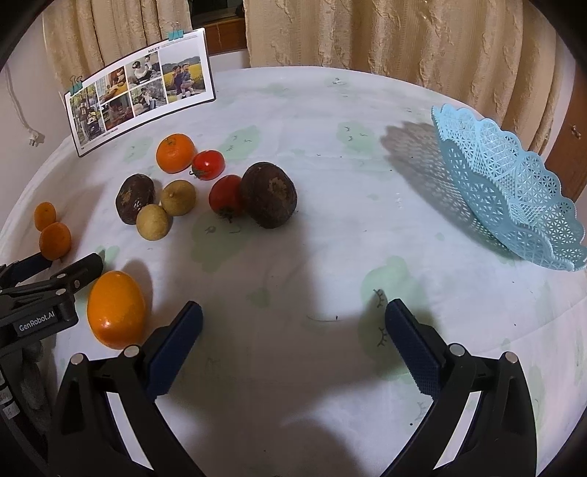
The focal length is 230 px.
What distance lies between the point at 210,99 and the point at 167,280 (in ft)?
1.065

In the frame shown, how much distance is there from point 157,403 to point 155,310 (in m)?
0.056

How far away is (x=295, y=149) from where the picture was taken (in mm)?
201

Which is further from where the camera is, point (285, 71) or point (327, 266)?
point (285, 71)

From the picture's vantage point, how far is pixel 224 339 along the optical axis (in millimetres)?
106

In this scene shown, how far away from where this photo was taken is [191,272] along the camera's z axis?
12.9cm

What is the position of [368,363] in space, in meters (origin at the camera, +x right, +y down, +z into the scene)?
(0.039, 0.061, 0.096)

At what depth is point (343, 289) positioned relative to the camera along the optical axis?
0.120 metres

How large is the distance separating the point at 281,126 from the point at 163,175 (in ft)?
0.451

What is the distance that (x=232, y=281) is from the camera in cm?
12.5

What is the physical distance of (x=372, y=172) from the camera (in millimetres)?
178

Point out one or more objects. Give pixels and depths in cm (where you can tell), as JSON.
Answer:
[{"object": "yellow-orange fruit", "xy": [116, 310], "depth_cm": 8.5}, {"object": "cloth-covered bench", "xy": [293, 120], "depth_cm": 23.9}, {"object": "blue basket", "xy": [513, 194]}]

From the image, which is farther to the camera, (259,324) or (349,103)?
(349,103)

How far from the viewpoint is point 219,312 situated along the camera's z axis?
0.114 metres

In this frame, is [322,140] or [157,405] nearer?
[157,405]

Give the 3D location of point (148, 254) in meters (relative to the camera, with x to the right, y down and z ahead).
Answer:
(-0.101, 0.010, 0.136)

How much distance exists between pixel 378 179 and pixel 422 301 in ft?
0.345

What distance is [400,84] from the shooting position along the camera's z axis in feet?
1.099
